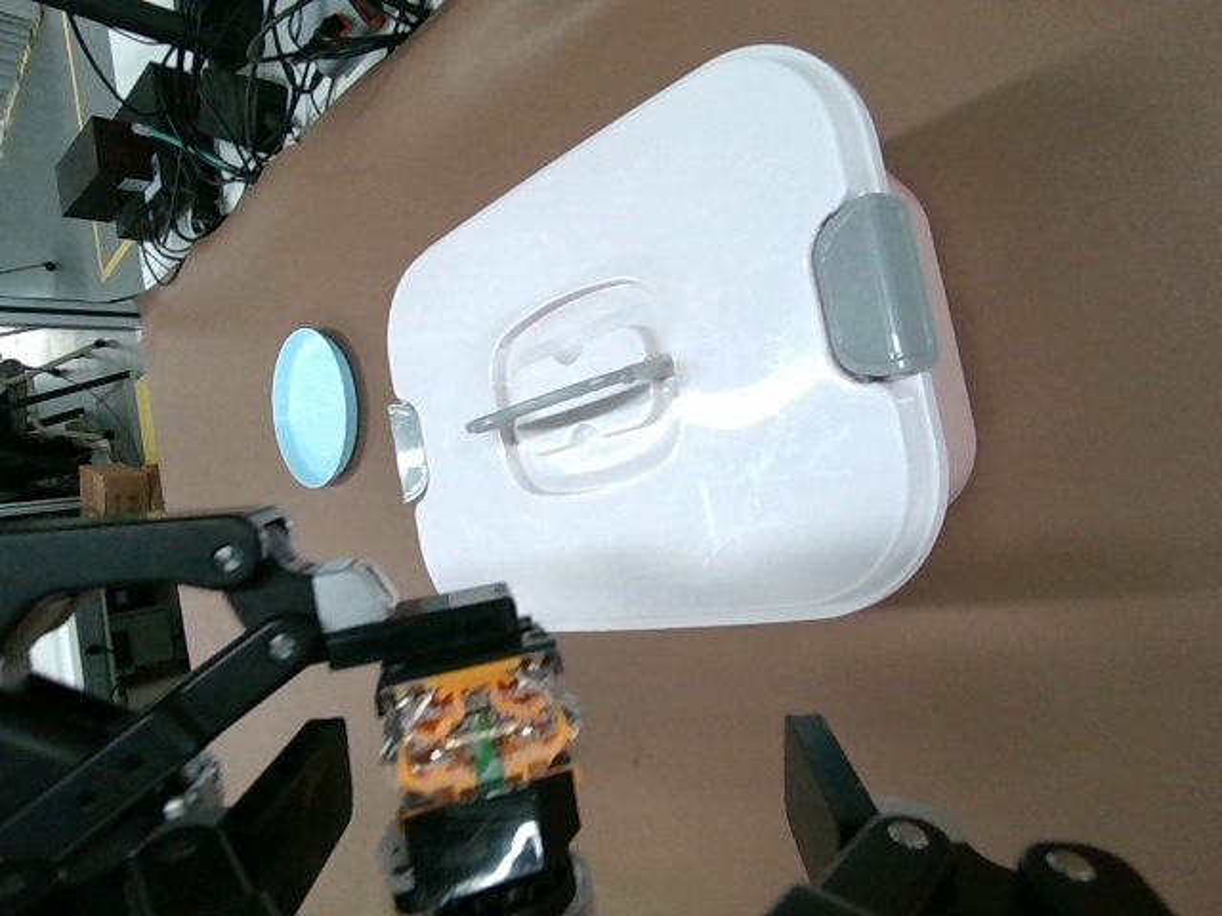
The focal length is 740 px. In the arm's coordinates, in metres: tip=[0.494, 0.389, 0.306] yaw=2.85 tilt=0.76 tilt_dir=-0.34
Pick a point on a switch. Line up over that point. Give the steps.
Switch: pixel (480, 731)
Where the gripper would land: (567, 729)
Gap right in the image ≈ 0.007 m (measured in the arm's xy plane; from this camera angle, the point appears left of the landing spot)
Gap up in the image ≈ 0.011 m
Image right, in the arm's axes = (cos(yaw), sin(yaw)) = (cos(2.85), sin(2.85)) = (-0.958, 0.287)
Image up, in the arm's axes = (-sin(yaw), cos(yaw)) = (-0.287, -0.958)
Move = gap right × image right + gap up × image up = 0.007 × (-0.958, 0.287) + 0.011 × (-0.287, -0.958) = (-0.010, -0.009) m
New position = tip + move = (0.494, 0.389) + (-0.010, -0.009) = (0.484, 0.380) m
Length of the move = √((-0.010)² + (-0.009)²) = 0.013 m
Lined up before the move (within 0.02 m)? 0.013 < 0.02, so yes
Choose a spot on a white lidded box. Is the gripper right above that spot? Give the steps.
White lidded box: pixel (650, 287)
Where the gripper would land: (567, 729)
Gap right in the image ≈ -0.103 m (measured in the arm's xy plane; from this camera angle, the point appears right of the landing spot)
Gap up in the image ≈ 0.124 m
Image right, in the arm's axes = (cos(yaw), sin(yaw)) = (cos(2.85), sin(2.85)) = (-0.958, 0.287)
Image up, in the arm's axes = (-sin(yaw), cos(yaw)) = (-0.287, -0.958)
Move = gap right × image right + gap up × image up = -0.103 × (-0.958, 0.287) + 0.124 × (-0.287, -0.958) = (0.063, -0.148) m
New position = tip + move = (0.494, 0.389) + (0.063, -0.148) = (0.557, 0.241) m
Length of the move = √(0.063² + (-0.148)²) = 0.161 m
Lined up (within 0.02 m)? 0.161 ≥ 0.02, so no
